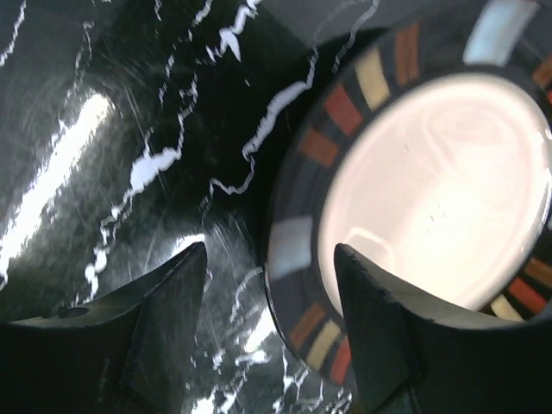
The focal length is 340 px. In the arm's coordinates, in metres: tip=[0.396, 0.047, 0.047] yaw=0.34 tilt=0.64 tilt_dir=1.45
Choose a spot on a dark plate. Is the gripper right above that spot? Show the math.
Dark plate: at (431, 190)
Where the gripper would land: (269, 249)
Error right in the picture ~ 0.097 m
Error up in the picture ~ 0.019 m
Picture right, in the arm's axes = (cos(yaw), sin(yaw)) = (cos(0.34), sin(0.34)) = (0.943, 0.333)
Picture up, in the arm's axes = (-sin(yaw), cos(yaw)) = (-0.333, 0.943)
Move = error right * picture right + error up * picture up = 0.097 * (0.943, 0.333) + 0.019 * (-0.333, 0.943) = (0.085, 0.050) m
Target = tip + move = (0.396, 0.047) + (0.085, 0.050) = (0.481, 0.097) m
Distance to move = sqrt(0.085**2 + 0.050**2) = 0.099 m
Lined up (within 0.02 m)? 0.099 >= 0.02, so no
